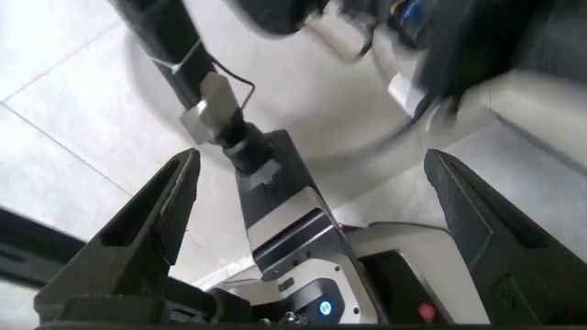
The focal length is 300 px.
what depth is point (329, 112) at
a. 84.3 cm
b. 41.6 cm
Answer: a
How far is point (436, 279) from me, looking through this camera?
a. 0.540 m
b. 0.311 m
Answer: a
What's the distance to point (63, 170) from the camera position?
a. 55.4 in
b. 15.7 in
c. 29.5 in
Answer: c
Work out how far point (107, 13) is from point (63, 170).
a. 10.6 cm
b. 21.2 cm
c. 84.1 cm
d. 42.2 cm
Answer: d
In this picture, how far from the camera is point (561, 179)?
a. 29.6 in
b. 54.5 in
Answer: a
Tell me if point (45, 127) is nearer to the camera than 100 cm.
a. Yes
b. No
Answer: a
